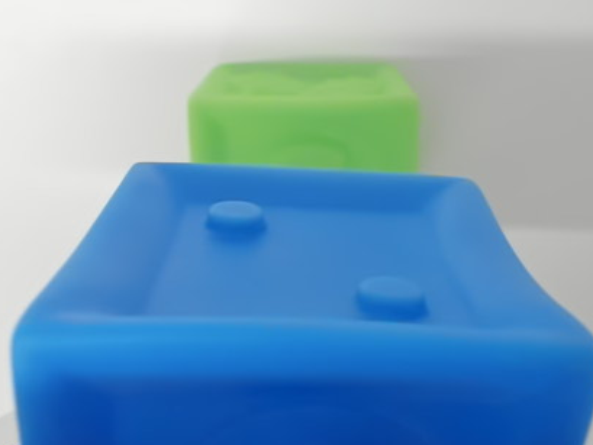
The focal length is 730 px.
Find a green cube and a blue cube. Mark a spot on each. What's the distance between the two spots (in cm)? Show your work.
Green cube: at (286, 115), depth ~ 17.2 cm
Blue cube: at (264, 344), depth ~ 6.9 cm
Gap across the image ~ 3.0 cm
Depth gap = 17.2 - 6.9 = 10.3 cm
Total distance = sqrt(gap across the image**2 + depth gap**2) = sqrt(3.0**2 + 10.3**2) = 10.7 cm
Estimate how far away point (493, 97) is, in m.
0.221
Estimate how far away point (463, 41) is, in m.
0.217
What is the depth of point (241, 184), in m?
0.105
